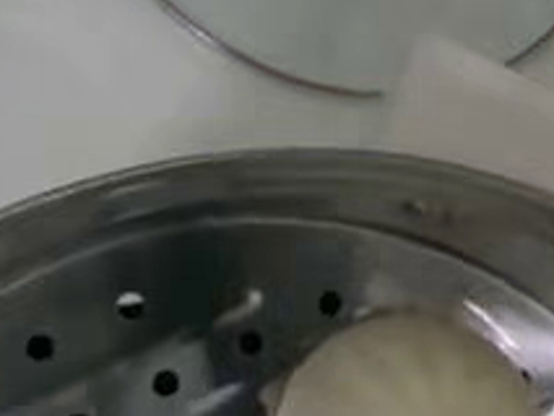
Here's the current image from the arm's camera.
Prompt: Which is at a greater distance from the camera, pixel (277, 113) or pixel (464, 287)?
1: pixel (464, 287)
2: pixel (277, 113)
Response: 2

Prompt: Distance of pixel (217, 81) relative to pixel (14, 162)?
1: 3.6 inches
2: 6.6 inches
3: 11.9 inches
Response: 1

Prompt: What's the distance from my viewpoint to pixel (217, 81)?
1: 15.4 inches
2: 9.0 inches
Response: 1

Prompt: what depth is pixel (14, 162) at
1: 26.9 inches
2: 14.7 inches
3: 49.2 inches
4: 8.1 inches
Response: 2

